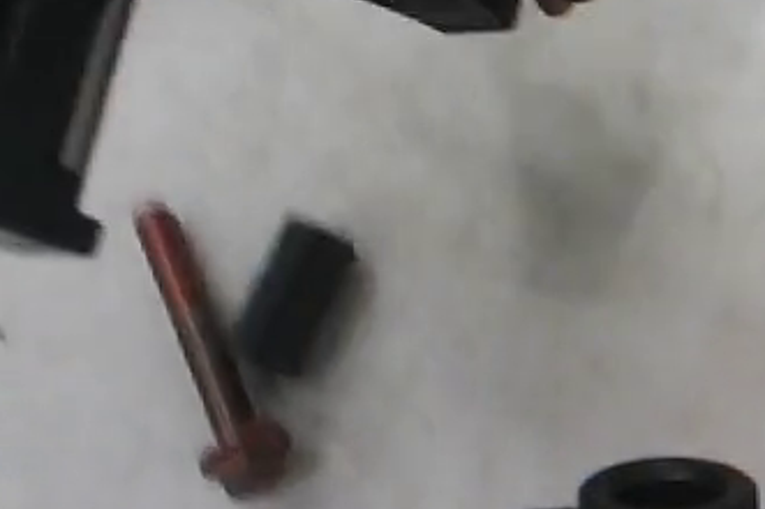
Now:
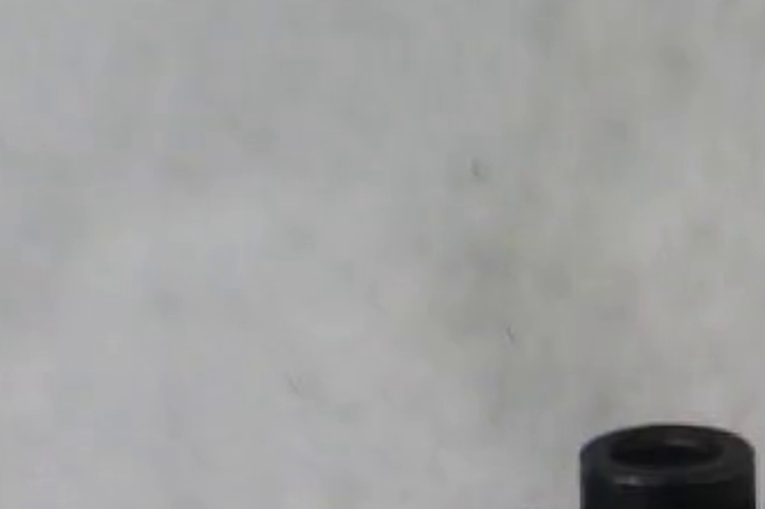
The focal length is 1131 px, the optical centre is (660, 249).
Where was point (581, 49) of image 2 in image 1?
out of view
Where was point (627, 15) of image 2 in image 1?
out of view
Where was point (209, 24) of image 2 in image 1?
out of view
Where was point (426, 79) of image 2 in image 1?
out of view
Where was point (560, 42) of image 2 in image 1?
out of view
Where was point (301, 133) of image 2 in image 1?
out of view
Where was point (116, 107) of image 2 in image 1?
out of view
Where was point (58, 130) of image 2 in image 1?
out of view
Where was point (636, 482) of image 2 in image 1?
on the gripper
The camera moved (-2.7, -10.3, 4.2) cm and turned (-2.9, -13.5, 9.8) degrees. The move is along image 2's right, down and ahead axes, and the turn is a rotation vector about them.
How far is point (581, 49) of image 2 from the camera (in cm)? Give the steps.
In image 1: out of view, so can't triangulate
Depth by eye: about 21.7 cm
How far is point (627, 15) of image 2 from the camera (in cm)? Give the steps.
In image 1: out of view, so can't triangulate
Depth by eye: about 21.4 cm
